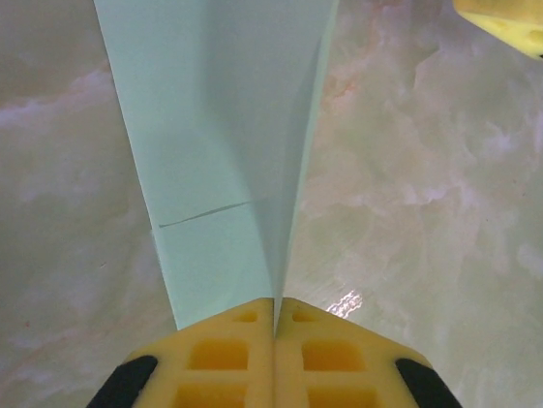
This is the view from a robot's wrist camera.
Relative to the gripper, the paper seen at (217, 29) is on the left.
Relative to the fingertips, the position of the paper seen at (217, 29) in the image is higher.
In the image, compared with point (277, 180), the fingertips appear lower.
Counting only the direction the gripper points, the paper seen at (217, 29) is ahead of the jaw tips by 7 centimeters.
